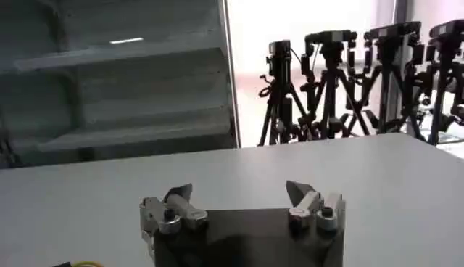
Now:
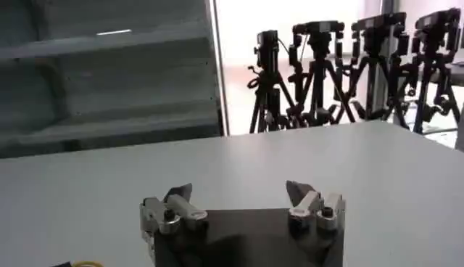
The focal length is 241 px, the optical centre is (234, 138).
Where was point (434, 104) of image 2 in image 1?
[451, 114]
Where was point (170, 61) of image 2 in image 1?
[182, 70]
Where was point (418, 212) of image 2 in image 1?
[447, 235]
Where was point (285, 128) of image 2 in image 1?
[296, 137]
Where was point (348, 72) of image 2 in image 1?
[360, 81]
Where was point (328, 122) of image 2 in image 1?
[340, 131]
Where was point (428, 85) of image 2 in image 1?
[445, 94]
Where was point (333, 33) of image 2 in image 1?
[345, 42]
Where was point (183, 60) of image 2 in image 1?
[195, 69]
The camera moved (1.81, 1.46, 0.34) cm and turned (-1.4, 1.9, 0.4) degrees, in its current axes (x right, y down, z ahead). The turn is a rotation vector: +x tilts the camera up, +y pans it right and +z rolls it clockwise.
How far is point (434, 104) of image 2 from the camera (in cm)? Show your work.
Match in image 1: (451, 114)
Lens distortion: small
Without the rotation = (451, 114) rotated by (1.4, -1.9, -0.4) degrees = (437, 107)
Disparity in x = 437 - 434 = 3 px, too small to triangulate
Estimated depth: about 114.0 cm
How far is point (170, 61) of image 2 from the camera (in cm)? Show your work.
Match in image 1: (182, 70)
Lens distortion: small
Without the rotation = (182, 70) rotated by (1.4, -1.9, -0.4) degrees = (173, 63)
Disparity in x = 173 - 170 = 3 px, too small to triangulate
Estimated depth: about 131.7 cm
